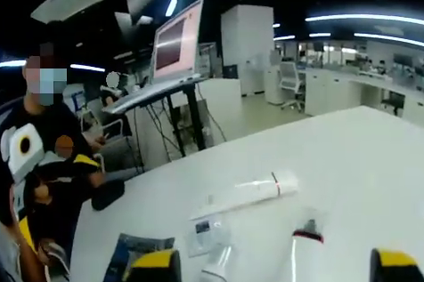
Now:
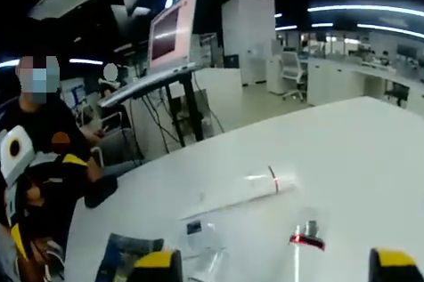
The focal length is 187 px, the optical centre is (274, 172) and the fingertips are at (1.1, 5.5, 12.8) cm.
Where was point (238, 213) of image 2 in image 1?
[244, 214]
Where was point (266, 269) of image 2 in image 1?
[271, 264]
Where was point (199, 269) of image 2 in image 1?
[210, 263]
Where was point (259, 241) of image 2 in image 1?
[264, 239]
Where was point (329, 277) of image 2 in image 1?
[328, 272]
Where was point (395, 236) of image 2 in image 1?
[393, 235]
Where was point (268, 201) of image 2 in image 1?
[271, 203]
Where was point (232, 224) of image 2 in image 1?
[239, 224]
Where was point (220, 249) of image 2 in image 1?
[228, 245]
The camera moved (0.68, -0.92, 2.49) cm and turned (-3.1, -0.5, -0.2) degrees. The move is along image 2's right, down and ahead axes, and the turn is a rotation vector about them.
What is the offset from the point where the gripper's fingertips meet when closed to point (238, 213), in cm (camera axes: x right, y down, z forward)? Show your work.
Match in image 1: (244, 214)
Lens distortion: small
With the camera's turn undone = (244, 214) rotated by (3.1, 0.5, 0.2) degrees = (246, 203)
Disparity in y = 203 - 213 = -10 px
Pixels from centre = 203 - 172 = 31 px
Depth = (focal length * move down - pixels from centre * move ahead) / disparity = (187 * (-0.92) - 31 * 2.49) / (-10) = (-172.04 - 77.19) / (-10) = -249.23 / (-10) = 24.9 cm
Right of the camera ~ -5.0 cm
Down from the camera ~ 5.7 cm
Offset = (right, down, depth) - fingertips = (-5.0, 5.7, 24.9) - (1.1, 5.5, 12.8) = (-6.1, 0.2, 12.1) cm
If I closed now, would that point be between the fingertips? no
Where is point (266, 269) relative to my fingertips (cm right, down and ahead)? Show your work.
Match in image 1: (271, 264)
Lens distortion: too large to triangulate
Depth ~ 18.7 cm
Right of the camera ~ -0.8 cm
Down from the camera ~ 10.7 cm
Offset = (right, down, depth) - fingertips = (-0.8, 10.7, 18.7) - (1.1, 5.5, 12.8) = (-1.9, 5.2, 5.9) cm
If I closed now, would that point be between the fingertips? no
